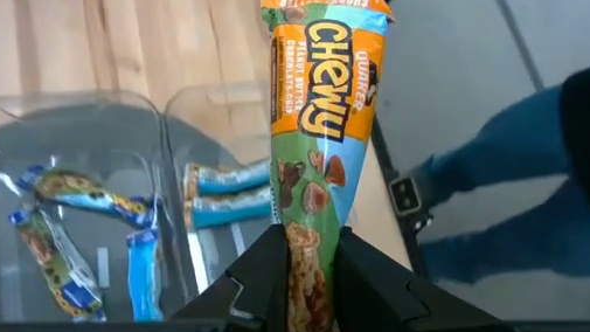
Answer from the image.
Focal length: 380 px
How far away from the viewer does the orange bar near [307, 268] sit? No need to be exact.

roughly 94 mm

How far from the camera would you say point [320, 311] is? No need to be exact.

roughly 93 mm

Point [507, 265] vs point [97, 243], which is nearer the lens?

point [97, 243]

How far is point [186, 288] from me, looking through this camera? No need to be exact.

roughly 381 mm

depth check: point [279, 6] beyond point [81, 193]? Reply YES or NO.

NO

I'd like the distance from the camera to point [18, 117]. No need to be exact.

roughly 393 mm

